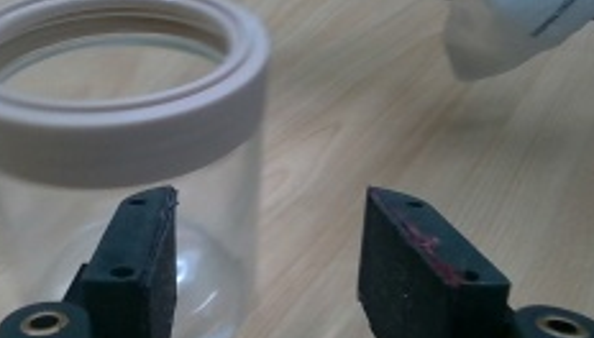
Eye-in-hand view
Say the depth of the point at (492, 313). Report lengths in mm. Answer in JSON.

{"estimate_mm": 74}

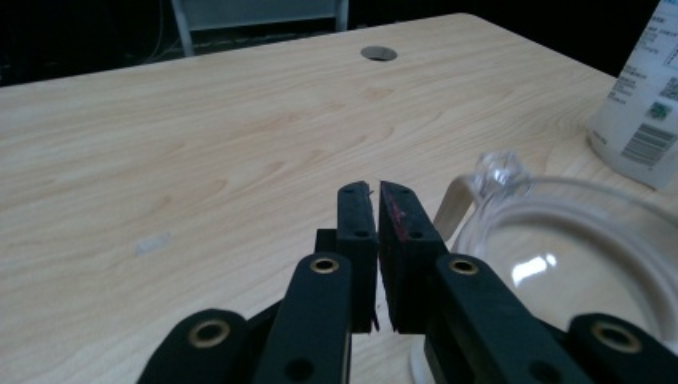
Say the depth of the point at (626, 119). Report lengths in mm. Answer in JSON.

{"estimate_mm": 293}

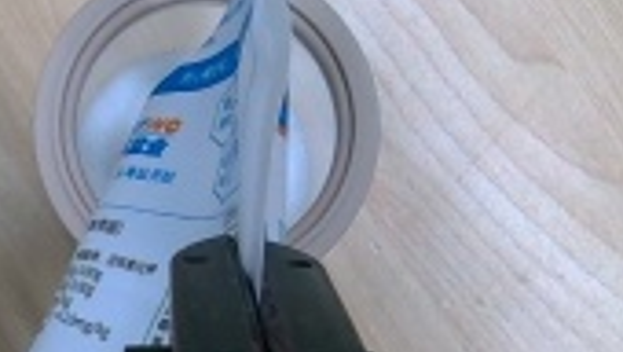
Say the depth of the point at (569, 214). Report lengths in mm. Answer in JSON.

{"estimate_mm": 294}

